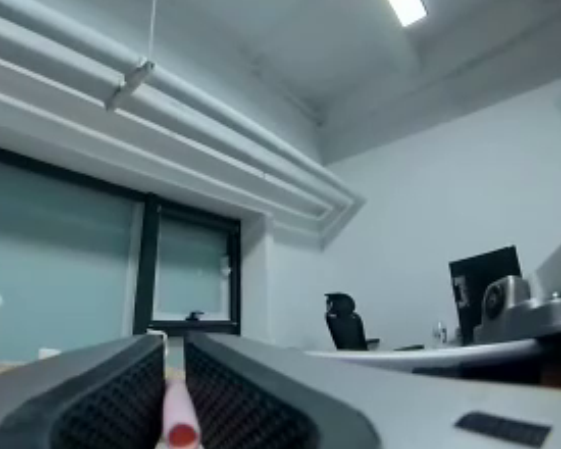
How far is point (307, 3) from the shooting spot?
219.6 centimetres

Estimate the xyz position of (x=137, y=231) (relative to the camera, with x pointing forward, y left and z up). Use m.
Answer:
(1.843, 0.902, -0.066)

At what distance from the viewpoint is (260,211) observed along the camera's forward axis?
247.3 cm

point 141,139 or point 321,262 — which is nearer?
point 141,139

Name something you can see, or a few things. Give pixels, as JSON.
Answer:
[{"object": "pink straw", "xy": [182, 435]}]

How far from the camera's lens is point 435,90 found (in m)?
2.906

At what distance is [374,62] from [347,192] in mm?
1393

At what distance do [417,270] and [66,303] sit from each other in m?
2.671

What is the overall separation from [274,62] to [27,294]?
2.783 meters

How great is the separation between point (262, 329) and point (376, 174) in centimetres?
182.0

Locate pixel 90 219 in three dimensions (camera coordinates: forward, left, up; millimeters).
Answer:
(1588, 1103, 2)

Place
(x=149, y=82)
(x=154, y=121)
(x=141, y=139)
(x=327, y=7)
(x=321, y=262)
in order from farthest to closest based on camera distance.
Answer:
1. (x=321, y=262)
2. (x=327, y=7)
3. (x=141, y=139)
4. (x=154, y=121)
5. (x=149, y=82)

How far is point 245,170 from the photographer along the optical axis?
2.206m

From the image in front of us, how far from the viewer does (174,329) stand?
191.5cm

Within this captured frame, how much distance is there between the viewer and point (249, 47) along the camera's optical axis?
2.526 meters

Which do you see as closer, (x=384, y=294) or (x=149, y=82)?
(x=149, y=82)

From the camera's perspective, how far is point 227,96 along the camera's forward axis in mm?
2256

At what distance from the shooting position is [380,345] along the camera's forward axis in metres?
2.797
